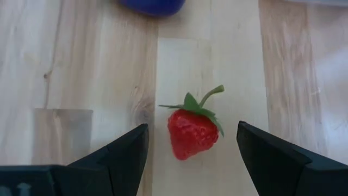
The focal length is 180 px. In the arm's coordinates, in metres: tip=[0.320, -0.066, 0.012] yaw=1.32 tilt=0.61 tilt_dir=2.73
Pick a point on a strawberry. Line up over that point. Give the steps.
Strawberry: at (191, 129)
Going straight down, the gripper lands at: (192, 130)
Error right in the picture ≈ -0.003 m
Error up in the picture ≈ -0.001 m
Picture right, in the arm's axes = (cos(yaw), sin(yaw)) = (cos(1.32), sin(1.32)) = (0.248, 0.969)
Picture up, in the arm's axes = (-sin(yaw), cos(yaw)) = (-0.969, 0.248)
Move = error right × picture right + error up × picture up = -0.003 × (0.248, 0.969) + (-0.001) × (-0.969, 0.248) = (0.000, -0.003) m
New position = tip + move = (0.320, -0.066) + (0.000, -0.003) = (0.320, -0.069) m
Length of the move = √(0.000² + (-0.003)²) = 0.003 m
Lined up before the move (within 0.02 m)? 0.003 < 0.02, so yes
